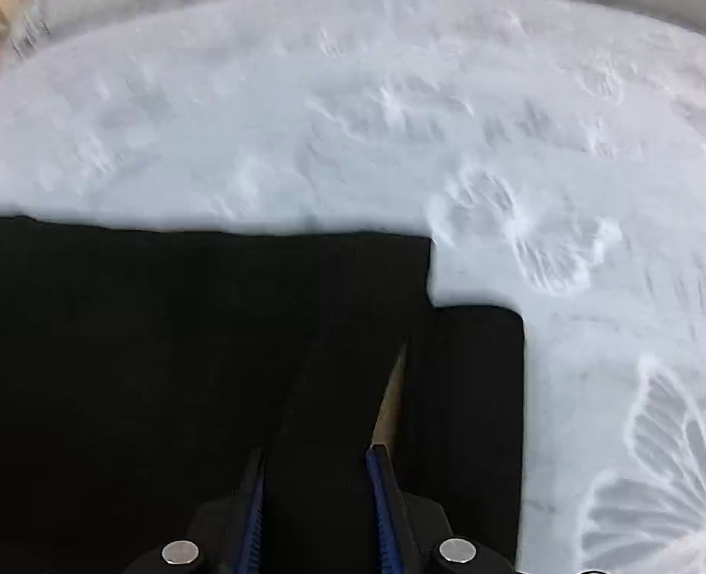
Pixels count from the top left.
Operator: Find out if the surface at (105, 148) is farther than 30 in from the camera
True or false?
Robot: False
Operator: Report the depth value at the surface at (651, 13).
Robot: 25.7 in
Operator: Range to the surface at (73, 201)?
Robot: 13.9 in
Operator: Is the separation between the surface at (115, 74) and the camera under 10 in? True or false?
Robot: False
Operator: How far is the surface at (73, 201) located from the surface at (250, 16)?
Robot: 19.8 in
